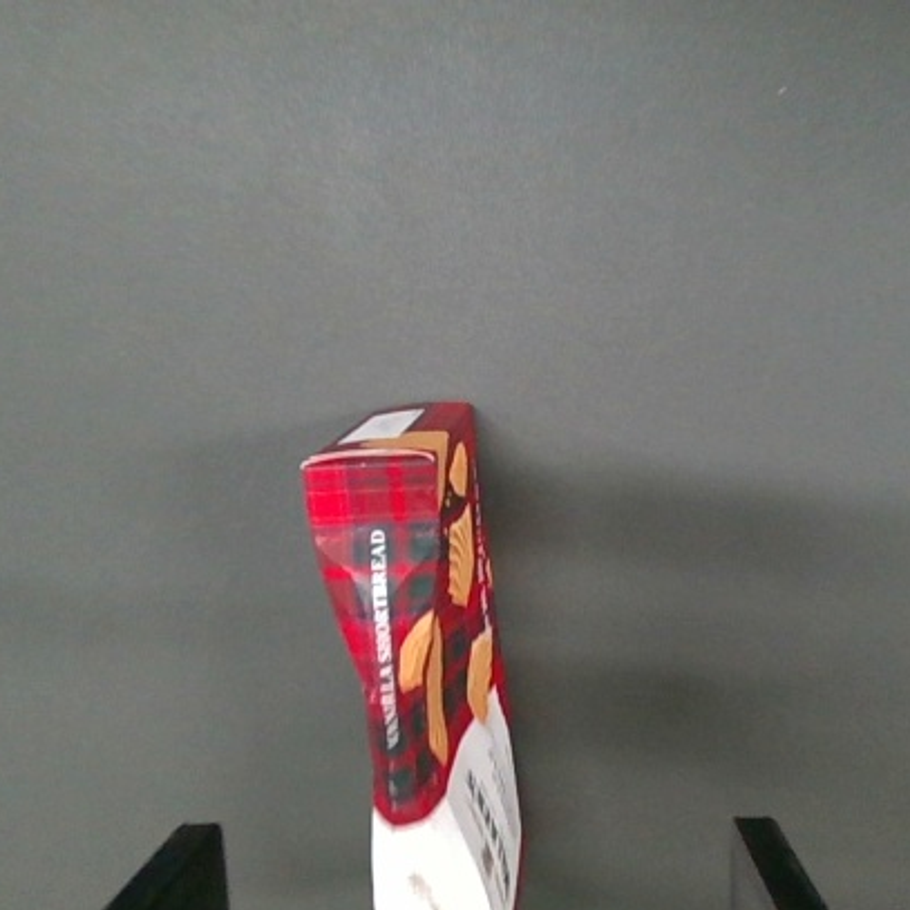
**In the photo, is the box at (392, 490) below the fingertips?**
No.

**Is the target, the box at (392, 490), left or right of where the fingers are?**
Left, as far as I can tell.

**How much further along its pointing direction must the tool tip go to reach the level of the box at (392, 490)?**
10.8cm along the approach axis.

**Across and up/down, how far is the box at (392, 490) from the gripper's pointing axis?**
Shift 3.0cm to the left and 5.3cm up.

